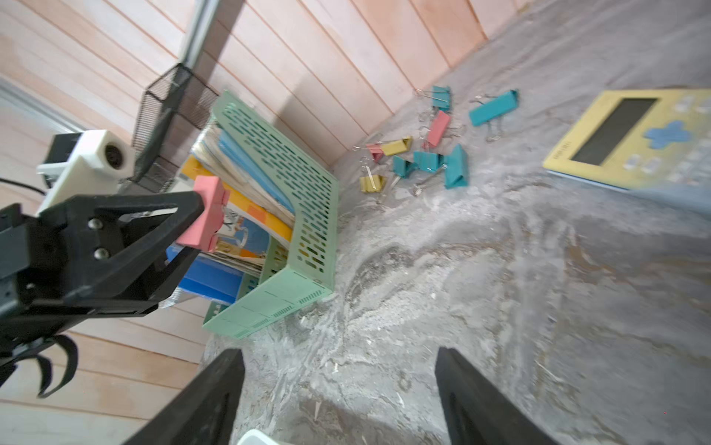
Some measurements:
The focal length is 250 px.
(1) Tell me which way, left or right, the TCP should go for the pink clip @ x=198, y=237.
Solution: left
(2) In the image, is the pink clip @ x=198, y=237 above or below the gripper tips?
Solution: above
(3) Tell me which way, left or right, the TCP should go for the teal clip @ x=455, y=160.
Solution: right
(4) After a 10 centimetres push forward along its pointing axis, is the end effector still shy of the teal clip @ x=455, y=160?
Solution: yep
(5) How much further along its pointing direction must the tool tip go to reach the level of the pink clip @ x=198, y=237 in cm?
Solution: 9.4
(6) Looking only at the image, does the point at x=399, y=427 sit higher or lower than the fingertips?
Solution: lower
